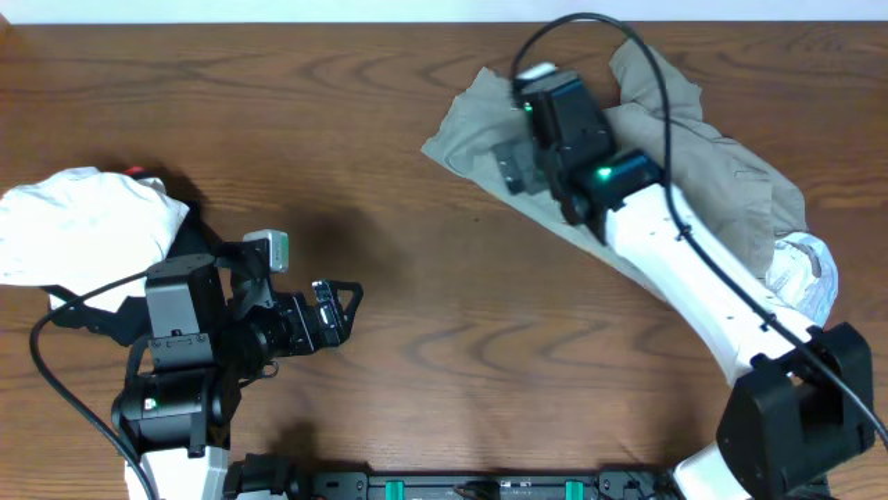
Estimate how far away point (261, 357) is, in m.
0.604
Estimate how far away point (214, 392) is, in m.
0.497
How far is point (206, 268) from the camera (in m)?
0.540
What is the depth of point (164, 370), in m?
0.533
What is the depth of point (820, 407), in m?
0.465
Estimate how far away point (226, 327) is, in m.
0.590
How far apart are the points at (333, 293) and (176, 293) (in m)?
0.159
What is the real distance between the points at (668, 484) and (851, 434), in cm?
28.6
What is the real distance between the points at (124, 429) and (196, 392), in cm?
5.8
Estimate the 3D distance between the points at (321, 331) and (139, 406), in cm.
19.4
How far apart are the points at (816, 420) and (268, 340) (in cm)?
46.5
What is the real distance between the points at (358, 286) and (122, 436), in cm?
28.2
